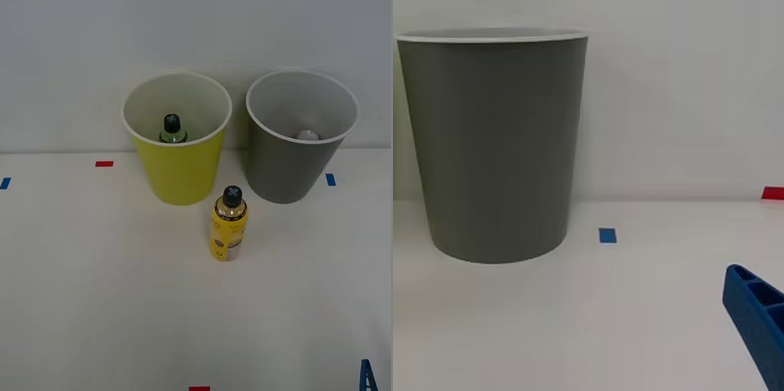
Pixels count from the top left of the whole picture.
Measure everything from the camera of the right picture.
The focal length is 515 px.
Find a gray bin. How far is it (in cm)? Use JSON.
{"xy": [494, 150], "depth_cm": 48.9}
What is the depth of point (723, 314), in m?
0.45
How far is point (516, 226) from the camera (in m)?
0.52
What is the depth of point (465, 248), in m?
0.53
